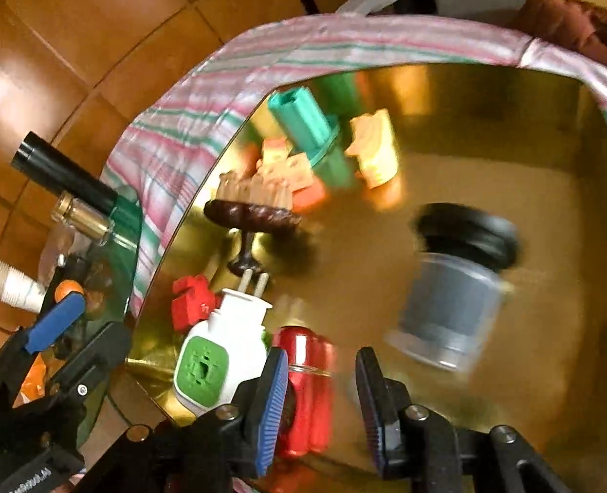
Q1. what depth is the dark brown stand at [249, 216] at
I need it in cm. A rough figure will do.
A1. Around 17 cm

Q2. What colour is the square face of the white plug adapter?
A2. The square face of the adapter is green.

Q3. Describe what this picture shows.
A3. A black gripper is held over a shiny container with several small items in it, including a plug adapter and a clear jar with a black lid, with striped fabric and a tiled floor beyond.

Q4. Need the farther of the red cylinder at [306, 392] and the teal tube at [303, 116] from the camera.
A4. The teal tube

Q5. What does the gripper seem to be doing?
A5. Reaching for small objects

